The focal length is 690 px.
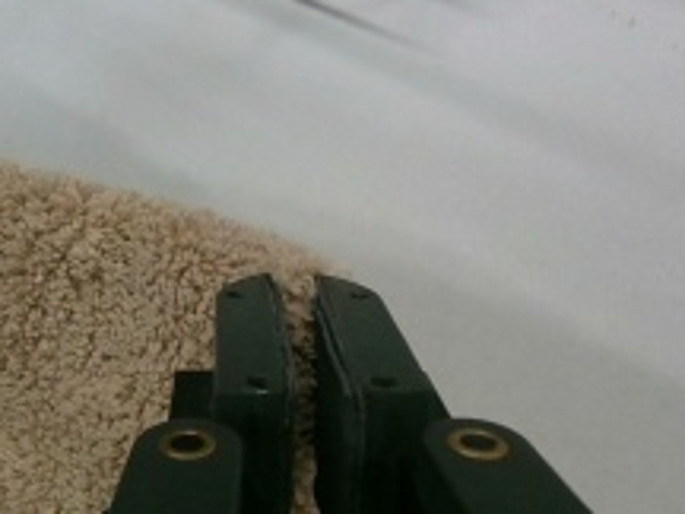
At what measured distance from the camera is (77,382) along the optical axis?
134mm

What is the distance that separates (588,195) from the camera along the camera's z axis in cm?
18.3

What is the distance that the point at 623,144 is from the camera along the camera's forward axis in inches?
7.51

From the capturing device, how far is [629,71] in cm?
20.4

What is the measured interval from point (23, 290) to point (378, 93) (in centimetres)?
12.2

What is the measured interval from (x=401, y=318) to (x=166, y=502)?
0.384ft

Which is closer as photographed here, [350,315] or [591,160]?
[350,315]

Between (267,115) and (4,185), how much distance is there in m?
0.094

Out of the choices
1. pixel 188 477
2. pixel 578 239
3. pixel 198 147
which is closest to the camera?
pixel 188 477

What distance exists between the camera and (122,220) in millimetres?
137

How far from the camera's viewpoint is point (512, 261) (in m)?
0.176

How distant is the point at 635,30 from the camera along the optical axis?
21.2cm

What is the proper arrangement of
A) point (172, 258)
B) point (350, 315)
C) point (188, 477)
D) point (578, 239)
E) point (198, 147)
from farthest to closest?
1. point (198, 147)
2. point (578, 239)
3. point (172, 258)
4. point (350, 315)
5. point (188, 477)

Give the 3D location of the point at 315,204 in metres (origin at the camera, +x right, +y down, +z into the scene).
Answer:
(-0.008, -0.015, 0.195)

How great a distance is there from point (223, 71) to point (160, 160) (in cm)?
4.1

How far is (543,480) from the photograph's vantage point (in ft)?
0.212

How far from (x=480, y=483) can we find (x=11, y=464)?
108mm

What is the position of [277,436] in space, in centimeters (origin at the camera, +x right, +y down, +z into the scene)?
(-0.7, 2.0, 7.5)

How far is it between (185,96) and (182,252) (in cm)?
11.3

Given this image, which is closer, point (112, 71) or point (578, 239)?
point (578, 239)

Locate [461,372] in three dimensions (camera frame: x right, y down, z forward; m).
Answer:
(0.026, 0.026, 0.161)

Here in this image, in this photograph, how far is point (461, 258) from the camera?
0.178m
